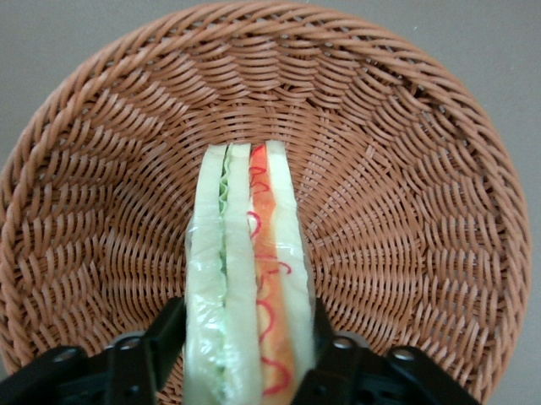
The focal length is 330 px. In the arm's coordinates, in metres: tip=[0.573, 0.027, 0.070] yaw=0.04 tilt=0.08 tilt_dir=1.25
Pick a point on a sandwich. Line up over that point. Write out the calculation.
Sandwich: pixel (247, 279)
Spot straight below the gripper: (248, 311)
Error right in the image ~ 0.001 m
Error up in the image ~ 0.024 m
Image right, in the arm's axes = (cos(yaw), sin(yaw)) = (cos(0.04), sin(0.04)) = (0.999, 0.040)
Image up, in the arm's axes = (-sin(yaw), cos(yaw)) = (-0.040, 0.999)
Move = error right * image right + error up * image up = 0.001 * (0.999, 0.040) + 0.024 * (-0.040, 0.999) = (0.000, 0.024) m
Goal = tip + move = (0.573, 0.027) + (0.000, 0.024) = (0.573, 0.051) m
Distance to move = sqrt(0.000**2 + 0.024**2) = 0.024 m
Lined up before the move (within 0.02 m)? 0.024 >= 0.02, so no
